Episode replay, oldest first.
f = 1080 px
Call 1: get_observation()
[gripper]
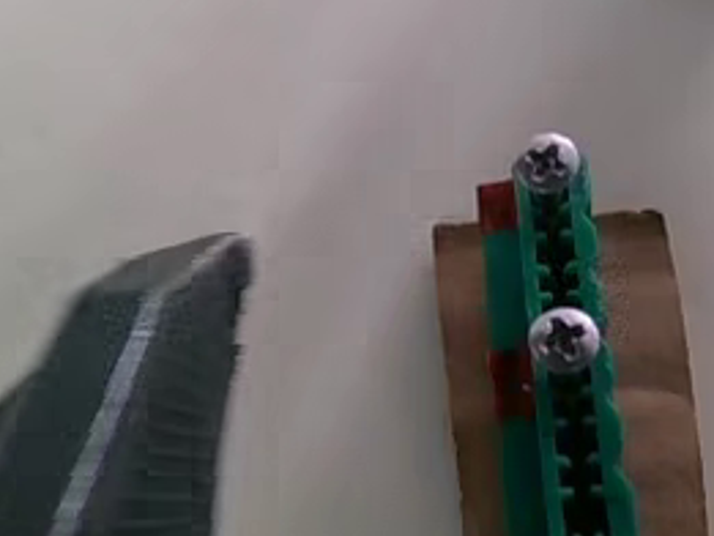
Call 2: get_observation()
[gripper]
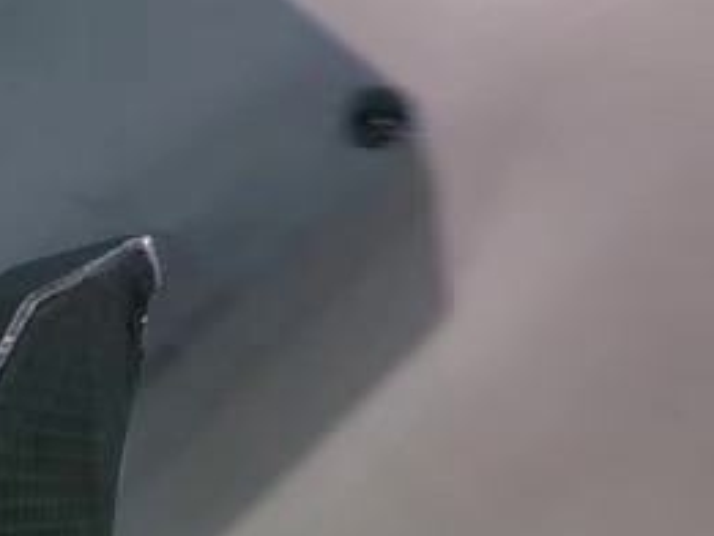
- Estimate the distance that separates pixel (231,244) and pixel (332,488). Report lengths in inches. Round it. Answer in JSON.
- {"answer_in": 2}
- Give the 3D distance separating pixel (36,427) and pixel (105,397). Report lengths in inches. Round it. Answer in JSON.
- {"answer_in": 1}
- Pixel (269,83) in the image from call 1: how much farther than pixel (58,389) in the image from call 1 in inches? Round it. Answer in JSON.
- {"answer_in": 3}
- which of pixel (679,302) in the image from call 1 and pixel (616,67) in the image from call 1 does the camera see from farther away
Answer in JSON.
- {"answer": "pixel (616,67) in the image from call 1"}
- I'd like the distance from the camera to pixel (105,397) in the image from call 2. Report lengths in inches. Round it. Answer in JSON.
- {"answer_in": 4}
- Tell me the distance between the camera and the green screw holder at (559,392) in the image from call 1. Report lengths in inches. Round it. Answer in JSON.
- {"answer_in": 4}
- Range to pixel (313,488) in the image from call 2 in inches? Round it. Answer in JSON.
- {"answer_in": 6}
